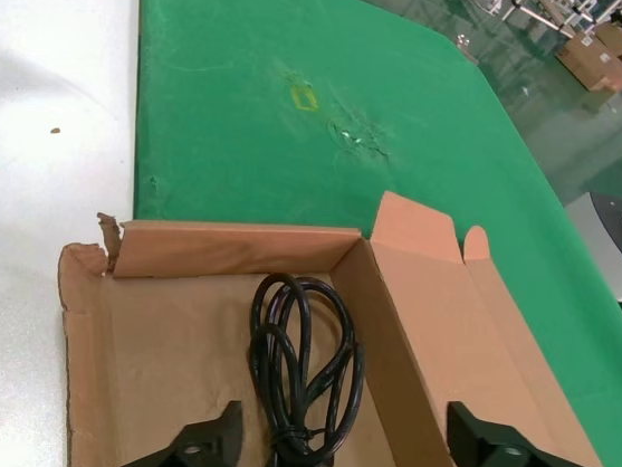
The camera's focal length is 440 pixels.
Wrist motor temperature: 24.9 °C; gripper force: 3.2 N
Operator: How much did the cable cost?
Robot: Can't tell from the photo.
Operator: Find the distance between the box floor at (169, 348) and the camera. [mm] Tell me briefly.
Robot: That's 271 millimetres.
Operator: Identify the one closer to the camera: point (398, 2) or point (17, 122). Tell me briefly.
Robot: Going with point (17, 122).
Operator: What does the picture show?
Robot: A bundled black cable lies in an open cardboard box, with two black gripper fingers at the bottom edge of the view.
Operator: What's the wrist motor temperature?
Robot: 24.9 °C
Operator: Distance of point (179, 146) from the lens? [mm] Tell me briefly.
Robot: That's 372 millimetres.
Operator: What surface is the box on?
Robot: It is on a table with a green, slightly damaged surface beside a white area.
